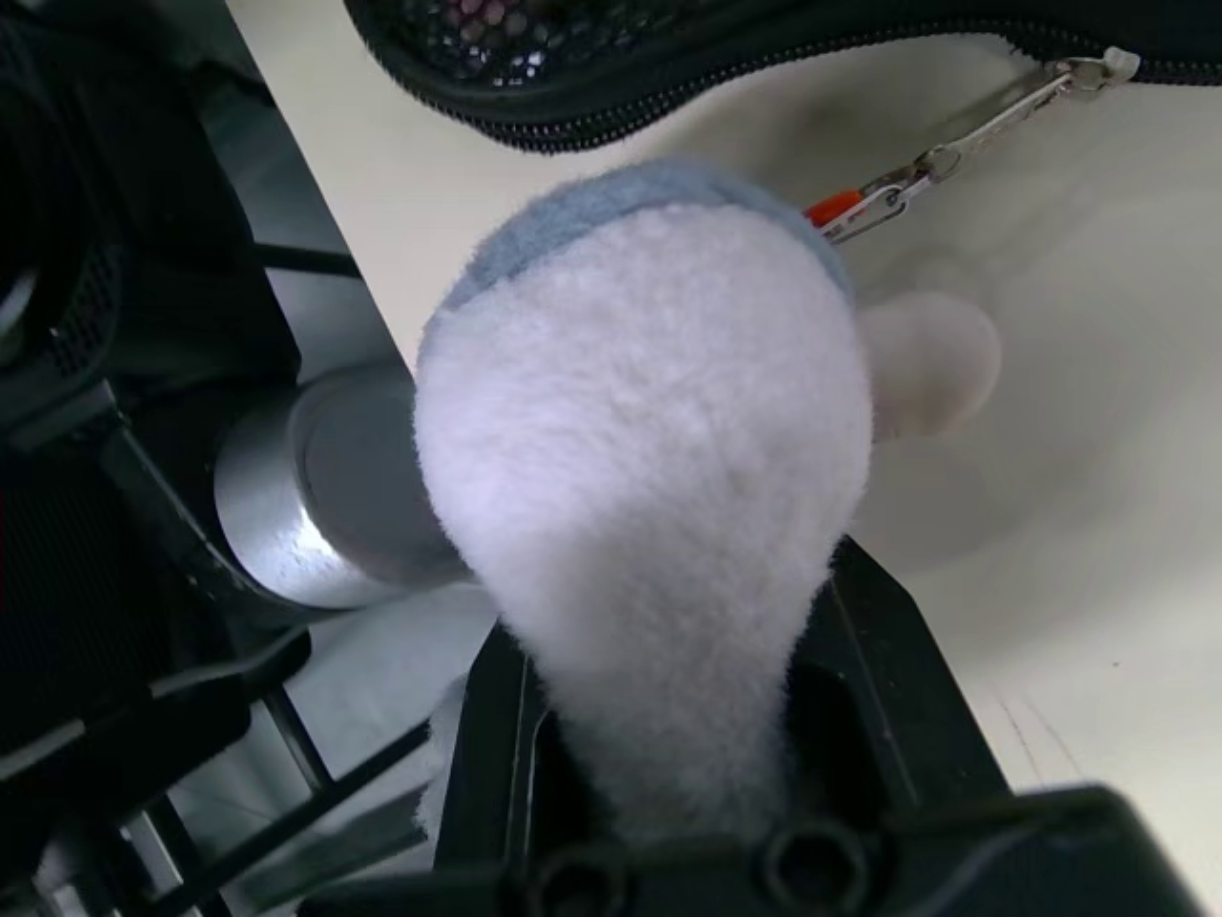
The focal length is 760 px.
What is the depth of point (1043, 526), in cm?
13.4
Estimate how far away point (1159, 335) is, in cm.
13.1
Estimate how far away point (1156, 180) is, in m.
0.129
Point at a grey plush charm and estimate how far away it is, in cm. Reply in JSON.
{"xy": [640, 518], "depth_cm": 5.5}
